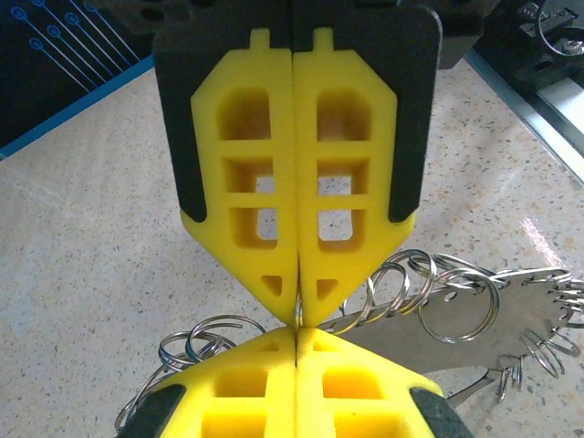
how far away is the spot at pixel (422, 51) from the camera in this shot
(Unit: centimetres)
The depth is 6.1 centimetres.
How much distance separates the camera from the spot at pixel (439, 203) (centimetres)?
Maybe 23.2 centimetres.
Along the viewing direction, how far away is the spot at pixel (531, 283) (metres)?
Estimated at 0.125 metres.
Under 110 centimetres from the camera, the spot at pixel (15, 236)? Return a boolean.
True
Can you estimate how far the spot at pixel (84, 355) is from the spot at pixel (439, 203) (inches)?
Somewhere around 12.1 inches.
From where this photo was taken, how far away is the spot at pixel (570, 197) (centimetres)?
That's 20.0 centimetres.
